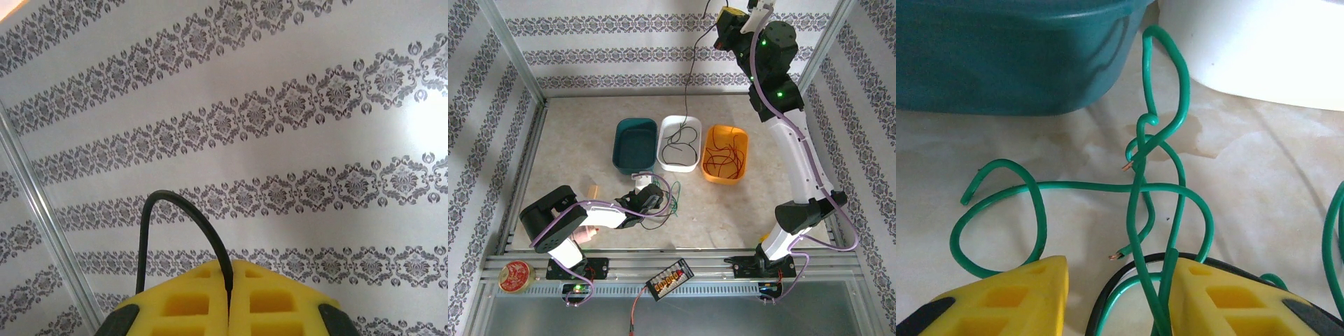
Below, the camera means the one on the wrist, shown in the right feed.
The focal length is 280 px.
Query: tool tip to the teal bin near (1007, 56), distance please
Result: about 7.6 cm
